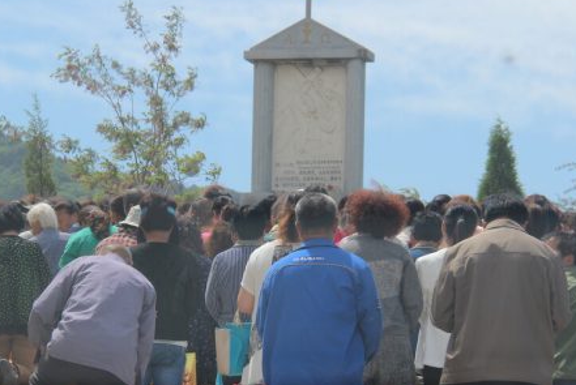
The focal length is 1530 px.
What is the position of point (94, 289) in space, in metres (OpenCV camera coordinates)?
(-1.17, 0.58, 9.29)

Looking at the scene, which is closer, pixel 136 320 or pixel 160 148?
pixel 136 320

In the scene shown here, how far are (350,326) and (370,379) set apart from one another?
1.95 metres

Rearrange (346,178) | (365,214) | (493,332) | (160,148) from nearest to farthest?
(493,332), (365,214), (346,178), (160,148)

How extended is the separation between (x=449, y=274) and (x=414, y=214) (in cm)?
483

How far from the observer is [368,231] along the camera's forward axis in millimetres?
9932

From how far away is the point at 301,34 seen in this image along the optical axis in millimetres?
22616

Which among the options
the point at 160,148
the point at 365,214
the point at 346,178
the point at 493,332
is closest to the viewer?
the point at 493,332

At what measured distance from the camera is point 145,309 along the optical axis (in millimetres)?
9499

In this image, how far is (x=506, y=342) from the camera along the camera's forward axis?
799 centimetres

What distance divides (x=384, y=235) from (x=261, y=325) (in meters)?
1.83

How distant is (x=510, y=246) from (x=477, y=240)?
19 cm

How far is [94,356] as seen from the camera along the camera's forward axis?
360 inches

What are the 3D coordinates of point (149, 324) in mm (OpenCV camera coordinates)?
(-854, 814, 9500)

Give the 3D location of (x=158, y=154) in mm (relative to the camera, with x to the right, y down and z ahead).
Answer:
(-2692, -789, 31996)

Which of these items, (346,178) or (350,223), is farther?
(346,178)

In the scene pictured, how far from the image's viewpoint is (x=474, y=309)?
8.05m

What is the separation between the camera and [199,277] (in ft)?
36.5

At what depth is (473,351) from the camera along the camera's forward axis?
26.4 feet

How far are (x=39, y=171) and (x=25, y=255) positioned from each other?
22.5m

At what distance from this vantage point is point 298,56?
886 inches

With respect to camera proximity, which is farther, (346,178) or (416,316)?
(346,178)

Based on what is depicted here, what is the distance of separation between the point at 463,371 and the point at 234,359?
2109mm
